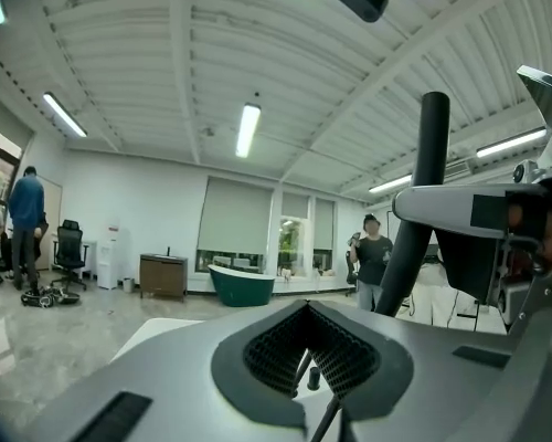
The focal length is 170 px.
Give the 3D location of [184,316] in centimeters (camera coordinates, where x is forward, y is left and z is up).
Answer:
(210.0, 132.0, -132.8)

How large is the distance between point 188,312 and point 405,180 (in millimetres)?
4472

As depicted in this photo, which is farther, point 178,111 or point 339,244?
point 339,244

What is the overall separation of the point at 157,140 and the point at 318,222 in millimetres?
4101

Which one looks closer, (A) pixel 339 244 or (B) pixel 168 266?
(B) pixel 168 266

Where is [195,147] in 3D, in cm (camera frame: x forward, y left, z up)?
(275.8, 144.8, 127.9)

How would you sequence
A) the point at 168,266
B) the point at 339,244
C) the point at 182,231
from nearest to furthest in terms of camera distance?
the point at 168,266
the point at 182,231
the point at 339,244

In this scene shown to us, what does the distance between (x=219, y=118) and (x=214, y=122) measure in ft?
0.386

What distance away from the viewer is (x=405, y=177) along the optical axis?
256.6cm

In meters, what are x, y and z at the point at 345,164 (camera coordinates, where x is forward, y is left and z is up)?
(3.101, -1.383, 1.176)

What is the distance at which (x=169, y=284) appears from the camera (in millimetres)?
2558

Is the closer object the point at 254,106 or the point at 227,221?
the point at 254,106

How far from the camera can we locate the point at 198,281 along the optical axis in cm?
318.6

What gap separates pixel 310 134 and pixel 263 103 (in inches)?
34.88

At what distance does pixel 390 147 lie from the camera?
229.1 cm

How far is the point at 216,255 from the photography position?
352.4 cm

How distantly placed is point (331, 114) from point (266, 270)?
3.258m

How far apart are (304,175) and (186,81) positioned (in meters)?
2.972

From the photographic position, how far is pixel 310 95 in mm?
1675

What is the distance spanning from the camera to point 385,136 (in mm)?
2065

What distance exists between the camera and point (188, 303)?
2589 mm

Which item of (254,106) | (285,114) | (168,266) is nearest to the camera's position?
(254,106)

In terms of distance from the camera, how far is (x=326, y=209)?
4421 mm
